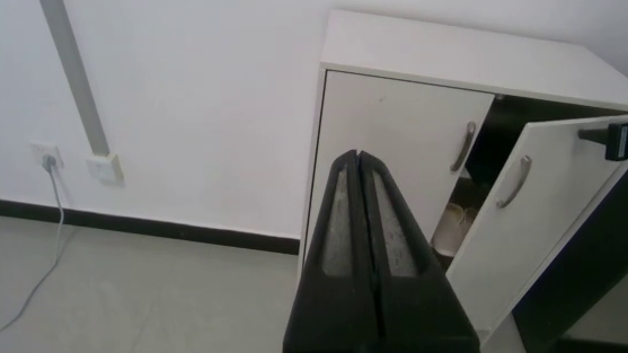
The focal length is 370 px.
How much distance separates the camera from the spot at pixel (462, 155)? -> 0.534 m
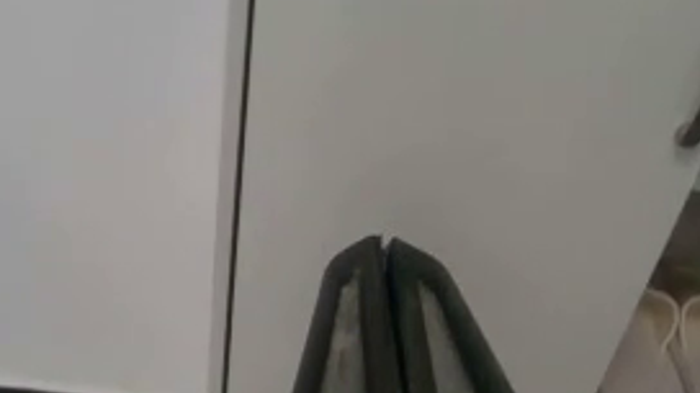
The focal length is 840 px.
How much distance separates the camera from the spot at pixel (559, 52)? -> 0.387 m
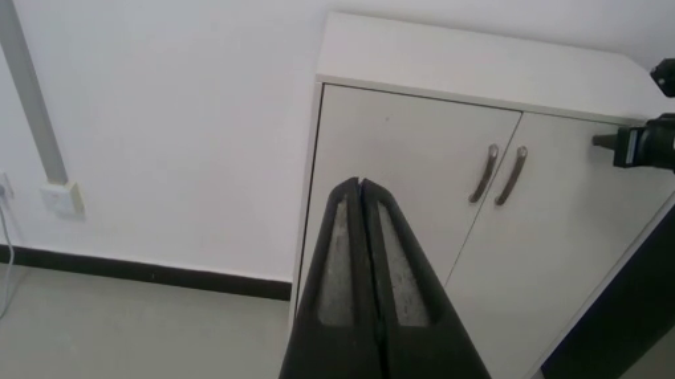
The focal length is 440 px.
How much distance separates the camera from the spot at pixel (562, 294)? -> 0.677 m
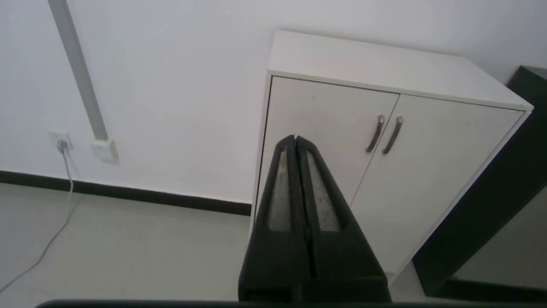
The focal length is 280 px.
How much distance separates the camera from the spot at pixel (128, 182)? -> 1.048 m
